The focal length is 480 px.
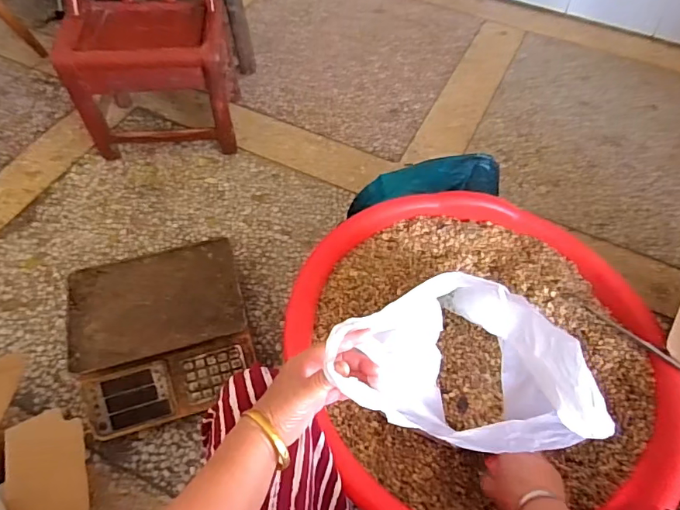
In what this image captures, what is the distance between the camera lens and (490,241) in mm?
841

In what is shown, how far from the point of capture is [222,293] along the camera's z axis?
98.0 cm

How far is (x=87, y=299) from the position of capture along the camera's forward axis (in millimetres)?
989

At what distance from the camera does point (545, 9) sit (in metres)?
1.937

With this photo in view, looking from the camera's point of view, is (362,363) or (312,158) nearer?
(362,363)

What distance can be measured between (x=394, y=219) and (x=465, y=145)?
704 millimetres

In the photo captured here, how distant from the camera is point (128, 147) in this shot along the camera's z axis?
1.409 meters

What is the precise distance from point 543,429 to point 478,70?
1.418m

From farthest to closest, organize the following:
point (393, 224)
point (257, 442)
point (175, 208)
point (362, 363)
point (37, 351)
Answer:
point (175, 208)
point (37, 351)
point (393, 224)
point (362, 363)
point (257, 442)

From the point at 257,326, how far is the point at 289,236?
26.2 centimetres

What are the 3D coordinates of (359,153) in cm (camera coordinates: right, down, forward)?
(5.8, -29.2, 139.5)

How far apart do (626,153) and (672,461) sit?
1.073m

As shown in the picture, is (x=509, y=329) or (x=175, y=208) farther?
(x=175, y=208)

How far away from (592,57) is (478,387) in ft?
5.180

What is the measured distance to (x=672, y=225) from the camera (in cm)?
128.2

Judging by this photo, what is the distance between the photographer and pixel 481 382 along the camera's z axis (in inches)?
25.21

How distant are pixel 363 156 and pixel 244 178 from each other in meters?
0.342

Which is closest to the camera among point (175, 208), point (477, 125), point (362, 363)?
point (362, 363)

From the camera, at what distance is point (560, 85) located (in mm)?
1617

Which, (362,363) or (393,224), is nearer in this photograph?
(362,363)

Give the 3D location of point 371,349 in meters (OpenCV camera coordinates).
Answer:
(0.032, 0.098, 0.486)

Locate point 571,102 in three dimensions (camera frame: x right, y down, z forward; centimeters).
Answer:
(76.6, -50.1, 156.6)

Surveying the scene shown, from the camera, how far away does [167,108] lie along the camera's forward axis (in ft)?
4.923
